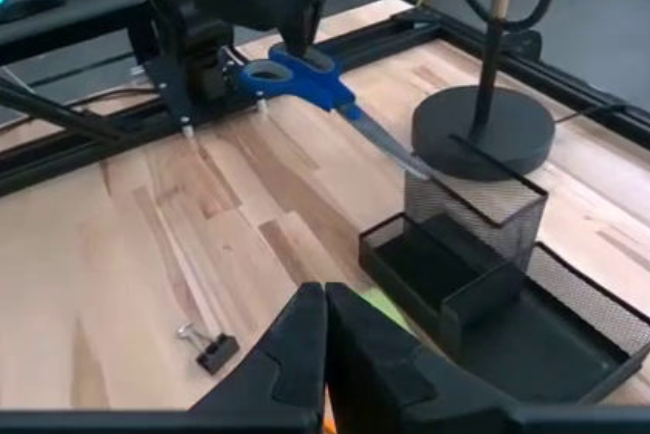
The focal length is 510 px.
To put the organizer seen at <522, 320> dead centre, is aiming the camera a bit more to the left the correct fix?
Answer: No
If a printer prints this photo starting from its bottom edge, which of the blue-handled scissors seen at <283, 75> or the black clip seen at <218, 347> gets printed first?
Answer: The black clip
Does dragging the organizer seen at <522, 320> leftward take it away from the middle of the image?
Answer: No
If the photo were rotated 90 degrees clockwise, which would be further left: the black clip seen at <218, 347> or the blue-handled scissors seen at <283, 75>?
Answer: The black clip
